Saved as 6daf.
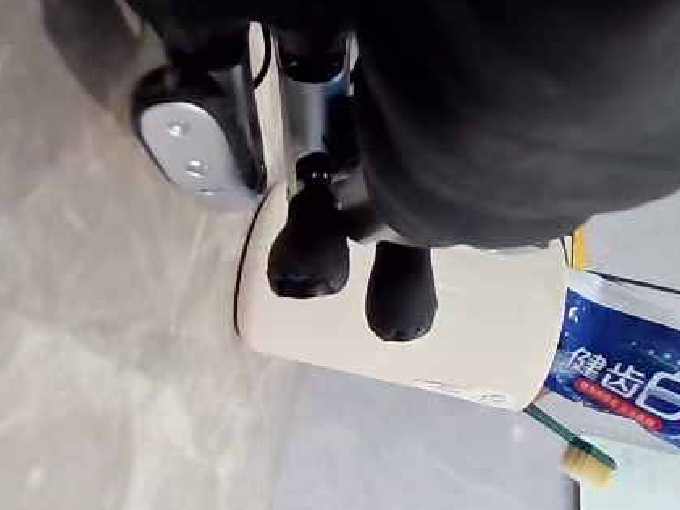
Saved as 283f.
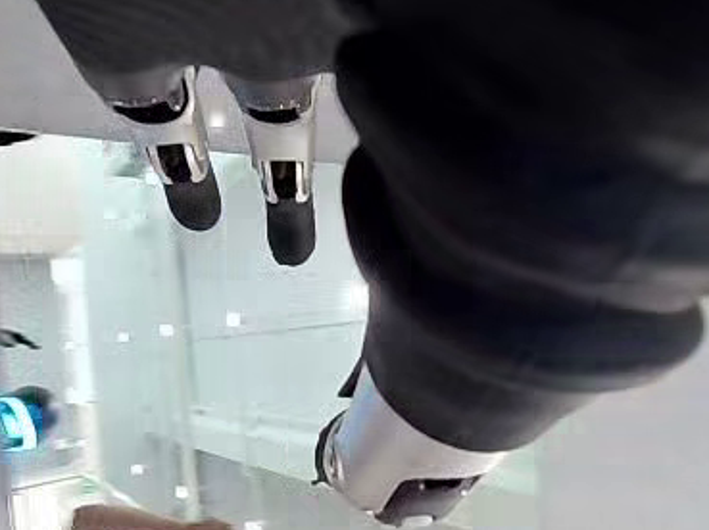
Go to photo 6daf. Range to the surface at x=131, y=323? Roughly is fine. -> 13 cm
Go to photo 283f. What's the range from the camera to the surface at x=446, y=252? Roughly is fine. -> 9 cm
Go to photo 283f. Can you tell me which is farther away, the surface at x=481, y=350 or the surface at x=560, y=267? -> The surface at x=481, y=350
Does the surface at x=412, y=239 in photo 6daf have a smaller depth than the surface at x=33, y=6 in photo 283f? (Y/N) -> Y
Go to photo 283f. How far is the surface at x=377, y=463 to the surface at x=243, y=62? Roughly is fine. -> 13 cm
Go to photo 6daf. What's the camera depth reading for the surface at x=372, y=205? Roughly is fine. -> 10 cm
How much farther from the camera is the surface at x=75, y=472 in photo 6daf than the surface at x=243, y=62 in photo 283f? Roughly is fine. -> 2 cm
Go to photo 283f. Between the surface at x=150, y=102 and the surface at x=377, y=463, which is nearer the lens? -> The surface at x=150, y=102
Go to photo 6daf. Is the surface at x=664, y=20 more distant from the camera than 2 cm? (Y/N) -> Y
